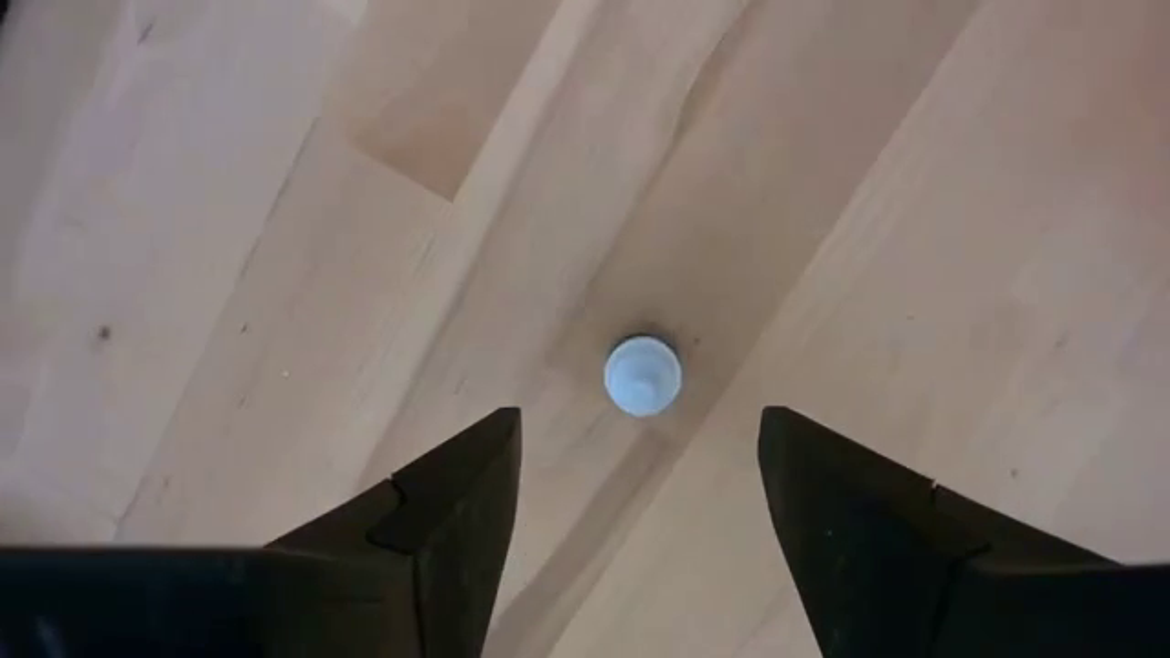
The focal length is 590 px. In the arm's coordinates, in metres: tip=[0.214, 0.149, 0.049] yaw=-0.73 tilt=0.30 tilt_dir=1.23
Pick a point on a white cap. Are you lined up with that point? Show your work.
White cap: at (642, 373)
Spot straight below the gripper: (649, 401)
Gap right in the picture ≈ -0.001 m
Gap up in the picture ≈ 0.007 m
Picture right, in the arm's axes = (cos(yaw), sin(yaw)) = (cos(-0.73), sin(-0.73)) = (0.745, -0.667)
Picture up, in the arm's axes = (-sin(yaw), cos(yaw)) = (0.667, 0.745)
Move = gap right * picture right + gap up * picture up = -0.001 * (0.745, -0.667) + 0.007 * (0.667, 0.745) = (0.004, 0.006) m
New position = tip + move = (0.214, 0.149) + (0.004, 0.006) = (0.218, 0.155) m
Distance to move = sqrt(0.004^2 + 0.006^2) = 0.007 m
Lined up (within 0.02 m)? 0.007 < 0.02, so yes
